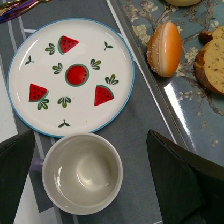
Is the width of the small oval roll at <164, 49> above 4 inches? Answer yes or no. -> No.
What is the length of the small oval roll at <164, 49> at its widest or tallest, whichever is longer? No need to be exact. Use a full sentence. -> In real life, the small oval roll at <164, 49> is about 3 inches long.
How wide is the white cup at <82, 174> from the gripper's point of view? No need to be exact. Use a full sentence. -> The true width of the white cup at <82, 174> is 3 inches.
